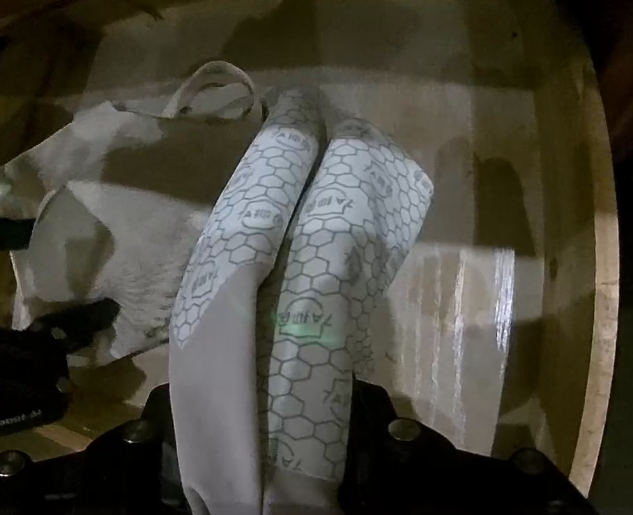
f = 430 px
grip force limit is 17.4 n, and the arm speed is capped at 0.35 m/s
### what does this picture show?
a gripper with honeycomb-patterned fingers over a wooden container that has a pale cloth item with a loop in it.

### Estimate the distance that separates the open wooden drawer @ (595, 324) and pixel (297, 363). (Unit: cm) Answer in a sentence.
The distance is about 10.3 cm.

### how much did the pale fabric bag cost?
can't tell from the photo

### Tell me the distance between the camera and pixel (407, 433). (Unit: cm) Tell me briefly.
Roughly 8.3 cm.

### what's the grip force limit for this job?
17.4 n

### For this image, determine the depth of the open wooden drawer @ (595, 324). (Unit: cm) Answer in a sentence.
Its depth is about 12.1 cm.

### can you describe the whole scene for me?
a gripper with two pale fingers, covered partly in a honeycomb-patterned material, is reaching into a shallow wooden container. a light-coloured cloth item with a loop lies on the left side, and there are shiny strips on the bottom at the right. the lighting is dim, with dark shadows across the wood.

